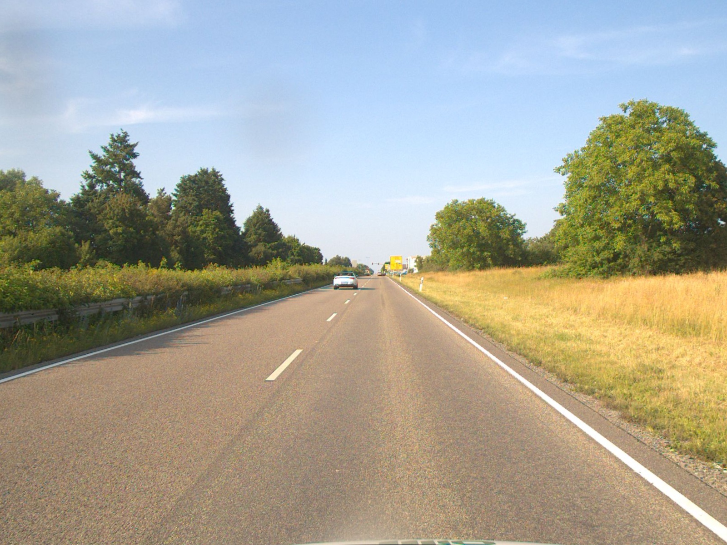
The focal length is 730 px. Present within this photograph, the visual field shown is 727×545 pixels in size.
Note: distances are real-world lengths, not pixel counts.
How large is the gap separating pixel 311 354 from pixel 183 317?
9537 mm

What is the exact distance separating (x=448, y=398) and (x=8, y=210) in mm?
69003

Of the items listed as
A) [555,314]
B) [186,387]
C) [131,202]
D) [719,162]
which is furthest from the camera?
[131,202]

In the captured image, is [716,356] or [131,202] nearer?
[716,356]

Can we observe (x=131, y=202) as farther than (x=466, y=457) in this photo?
Yes

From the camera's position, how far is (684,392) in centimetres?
918

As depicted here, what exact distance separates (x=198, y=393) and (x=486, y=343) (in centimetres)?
793

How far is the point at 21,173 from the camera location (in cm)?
7595

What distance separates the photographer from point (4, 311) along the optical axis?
495 inches

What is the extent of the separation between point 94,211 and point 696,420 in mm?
73708

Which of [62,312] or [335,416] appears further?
[62,312]

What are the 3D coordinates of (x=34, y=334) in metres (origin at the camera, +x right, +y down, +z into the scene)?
(-6.00, 1.09, 13.72)

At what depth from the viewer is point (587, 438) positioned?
6722mm

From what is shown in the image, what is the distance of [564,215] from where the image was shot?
5553cm

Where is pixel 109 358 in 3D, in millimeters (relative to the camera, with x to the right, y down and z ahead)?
(-4417, 1419, 13006)

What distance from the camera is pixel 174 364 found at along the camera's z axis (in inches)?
477

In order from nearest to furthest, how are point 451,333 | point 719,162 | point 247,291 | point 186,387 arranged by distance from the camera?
point 186,387
point 451,333
point 247,291
point 719,162

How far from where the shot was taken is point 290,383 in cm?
1004

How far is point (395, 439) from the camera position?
669 cm

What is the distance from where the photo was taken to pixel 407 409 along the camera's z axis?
825 cm

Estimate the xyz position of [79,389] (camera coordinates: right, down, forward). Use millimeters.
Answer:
(-3636, 1439, 9610)

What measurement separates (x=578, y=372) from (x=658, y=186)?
3738 centimetres

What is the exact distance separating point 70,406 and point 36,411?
0.37 m
